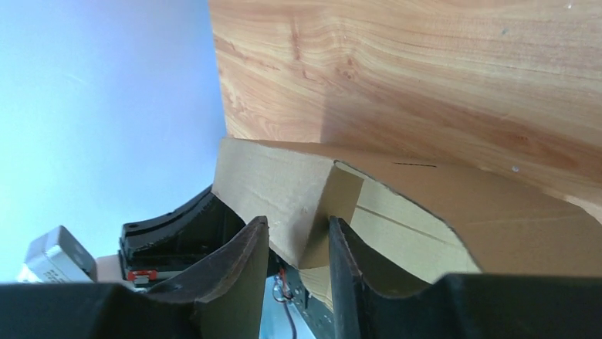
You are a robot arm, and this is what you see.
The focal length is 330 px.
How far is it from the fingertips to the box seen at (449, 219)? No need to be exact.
3 inches
